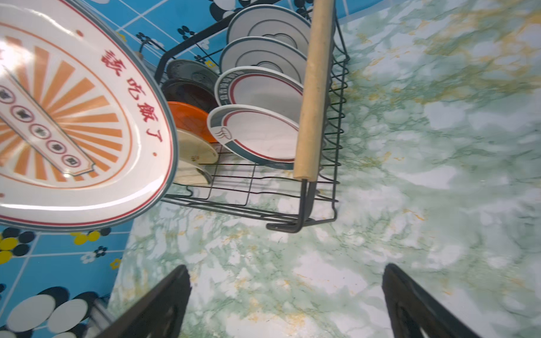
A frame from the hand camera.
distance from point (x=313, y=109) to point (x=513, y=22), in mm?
341 mm
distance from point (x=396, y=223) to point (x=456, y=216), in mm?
67 mm
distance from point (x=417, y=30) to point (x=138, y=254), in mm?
823 mm
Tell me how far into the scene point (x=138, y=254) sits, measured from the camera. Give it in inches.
Roughly 24.0 in.
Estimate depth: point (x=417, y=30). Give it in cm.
30.8 cm, roughly.
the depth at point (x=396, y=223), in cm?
It's 26.3 cm away.
